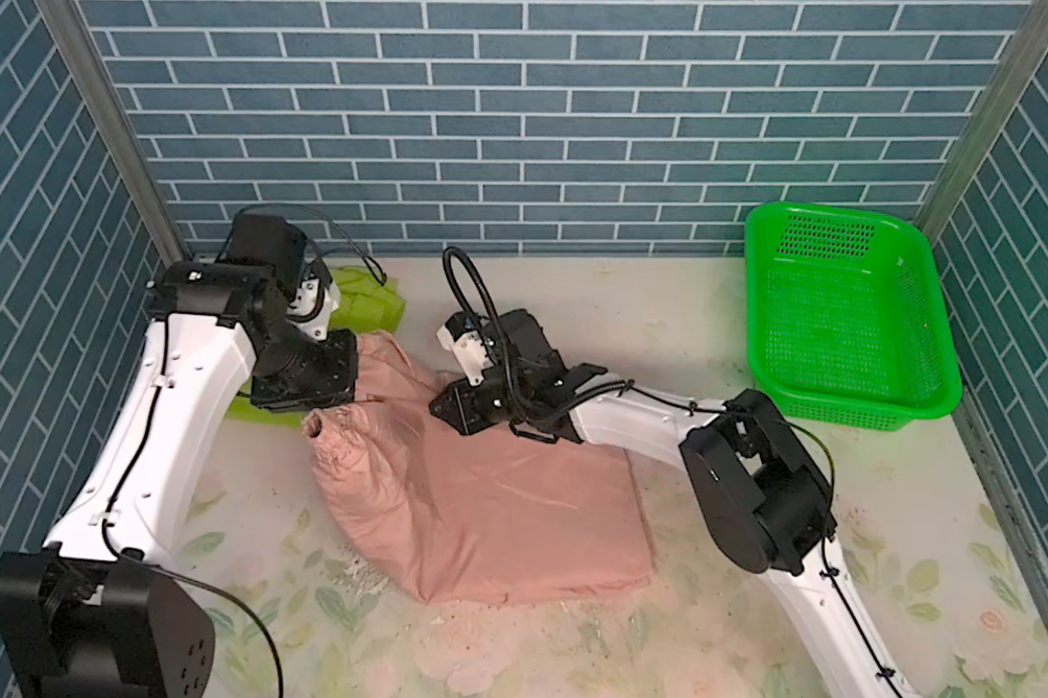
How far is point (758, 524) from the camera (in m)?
0.619
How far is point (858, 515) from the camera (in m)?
0.958
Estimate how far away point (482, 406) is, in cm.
93.0
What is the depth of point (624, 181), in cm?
117.2
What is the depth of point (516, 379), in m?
0.846
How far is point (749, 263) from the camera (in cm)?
111.8
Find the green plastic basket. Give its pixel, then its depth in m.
(849, 311), 1.182 m
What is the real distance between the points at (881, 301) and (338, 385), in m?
0.887
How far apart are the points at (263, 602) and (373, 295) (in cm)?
45.8
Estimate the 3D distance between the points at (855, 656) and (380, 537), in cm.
46.6
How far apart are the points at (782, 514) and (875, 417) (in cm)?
44.7
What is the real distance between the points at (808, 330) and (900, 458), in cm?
22.8
